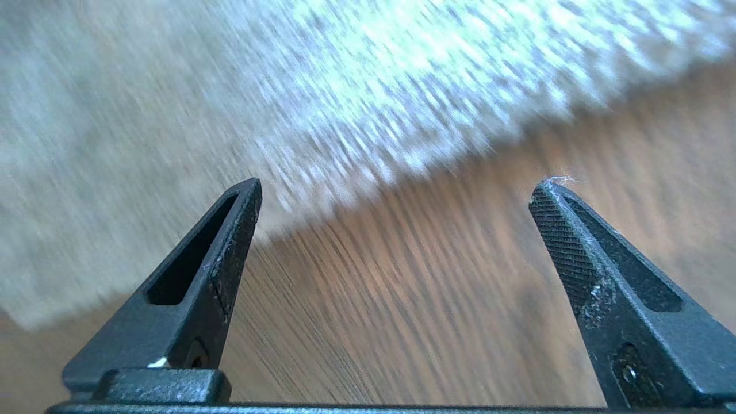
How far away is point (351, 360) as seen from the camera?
0.694ft

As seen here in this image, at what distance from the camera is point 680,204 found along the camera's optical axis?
0.13m

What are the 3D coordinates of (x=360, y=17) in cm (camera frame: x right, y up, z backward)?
(-0.3, 6.8, -13.0)

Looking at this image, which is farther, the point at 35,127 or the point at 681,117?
the point at 35,127

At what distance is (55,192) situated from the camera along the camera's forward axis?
210mm

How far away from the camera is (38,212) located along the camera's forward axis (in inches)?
8.73

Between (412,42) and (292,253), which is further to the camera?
(292,253)

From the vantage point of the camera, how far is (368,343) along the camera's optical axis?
20.2 centimetres

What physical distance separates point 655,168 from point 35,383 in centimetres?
48.4

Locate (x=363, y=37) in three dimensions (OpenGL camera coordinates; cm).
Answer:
(-0.2, 6.2, -13.1)

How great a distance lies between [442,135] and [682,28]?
0.249 feet

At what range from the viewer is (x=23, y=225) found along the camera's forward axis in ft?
0.76

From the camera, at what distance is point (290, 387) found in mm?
238

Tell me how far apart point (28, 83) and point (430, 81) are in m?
0.19

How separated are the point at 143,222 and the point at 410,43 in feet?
0.56

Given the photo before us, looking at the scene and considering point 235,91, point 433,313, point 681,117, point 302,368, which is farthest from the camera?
point 302,368

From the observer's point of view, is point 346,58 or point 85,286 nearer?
point 346,58

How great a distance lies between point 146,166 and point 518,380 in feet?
0.71

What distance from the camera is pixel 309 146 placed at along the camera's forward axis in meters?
0.16

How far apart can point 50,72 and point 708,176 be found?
10.76 inches

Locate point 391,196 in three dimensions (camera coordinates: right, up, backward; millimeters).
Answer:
(10, 6, -158)

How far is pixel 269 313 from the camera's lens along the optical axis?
0.702ft

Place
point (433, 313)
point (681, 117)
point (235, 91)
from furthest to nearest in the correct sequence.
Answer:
point (433, 313) → point (235, 91) → point (681, 117)
